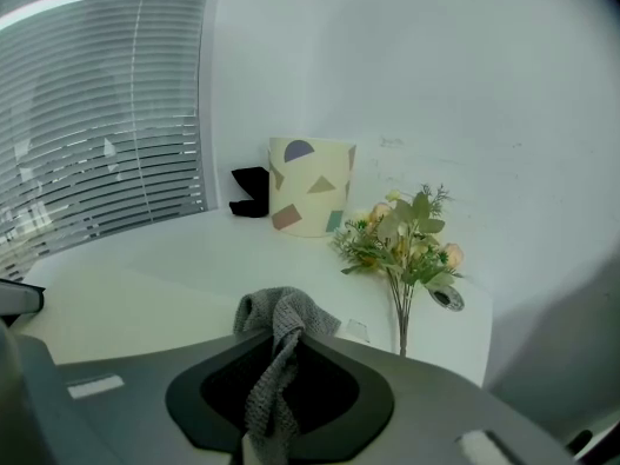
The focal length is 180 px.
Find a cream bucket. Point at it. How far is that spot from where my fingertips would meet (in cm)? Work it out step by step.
Where the fingertips would meet: at (275, 330), depth ≈ 10.7 cm
Cream bucket: at (311, 184), depth ≈ 29.9 cm
Forward = object depth − fingertip depth = 29.9 − 10.7 = 19.2 cm
Right of the fingertips ≈ 5.1 cm
Down from the fingertips ≈ -16.3 cm
Total distance = √(forward² + right² + down²) = √(19.2² + 5.1² + (-16.3)²) = 25.7 cm
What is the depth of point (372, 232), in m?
0.24
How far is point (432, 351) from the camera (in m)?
0.15
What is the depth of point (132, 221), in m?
0.38
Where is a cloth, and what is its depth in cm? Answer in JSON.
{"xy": [286, 307], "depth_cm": 10.9}
